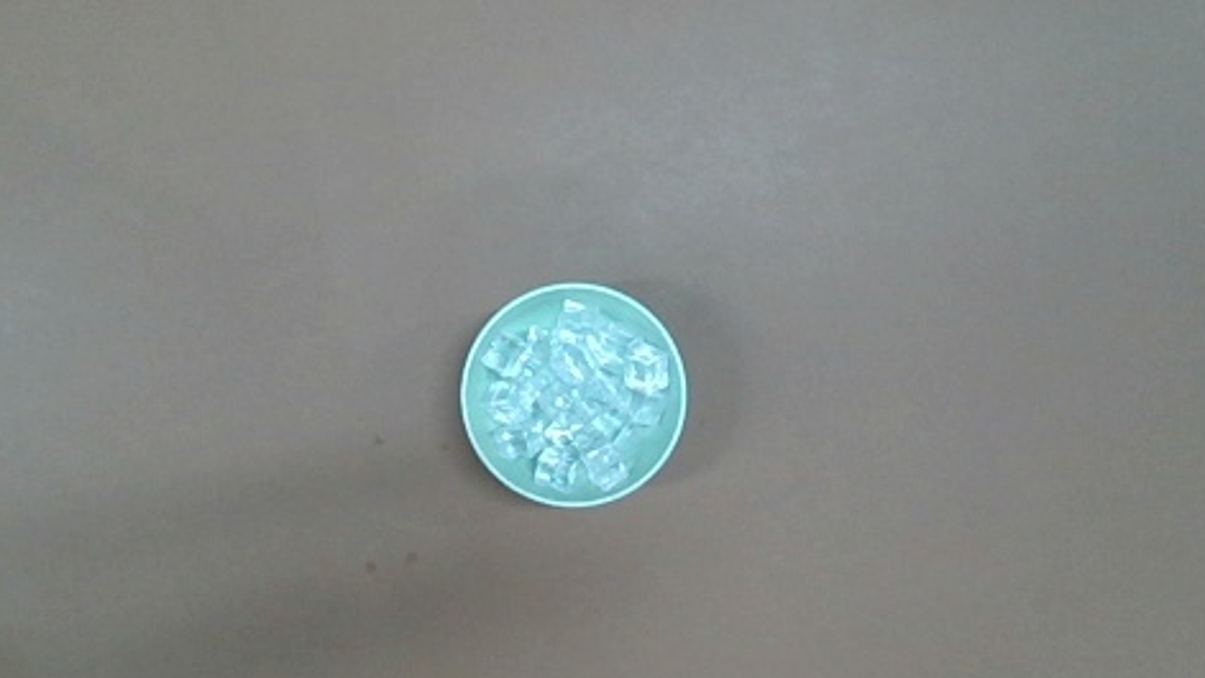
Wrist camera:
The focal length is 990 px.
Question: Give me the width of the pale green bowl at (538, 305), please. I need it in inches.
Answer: Roughly 5.2 inches.

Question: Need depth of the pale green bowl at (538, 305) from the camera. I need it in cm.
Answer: Roughly 59.9 centimeters.

